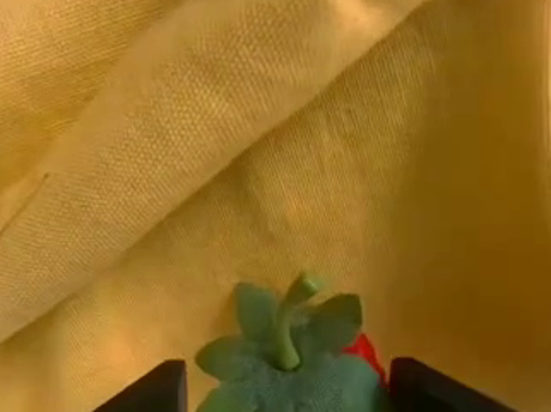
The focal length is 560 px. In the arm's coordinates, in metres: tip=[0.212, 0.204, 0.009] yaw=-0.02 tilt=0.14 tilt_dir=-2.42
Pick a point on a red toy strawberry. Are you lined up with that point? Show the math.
Red toy strawberry: at (298, 395)
Spot straight below the gripper: (295, 380)
Offset right in the picture ≈ 0.001 m
Offset up in the picture ≈ -0.001 m
Picture right, in the arm's axes = (cos(yaw), sin(yaw)) = (cos(-0.02), sin(-0.02)) = (1.000, -0.020)
Picture up, in the arm's axes = (-sin(yaw), cos(yaw)) = (0.020, 1.000)
Move = offset right · picture right + offset up · picture up = 0.001 · (1.000, -0.020) + (-0.001) · (0.020, 1.000) = (0.001, -0.001) m
New position = tip + move = (0.212, 0.204) + (0.001, -0.001) = (0.213, 0.203) m
Length of the move = √(0.001² + (-0.001)²) = 0.001 m
Lined up (within 0.02 m)? 0.001 < 0.02, so yes
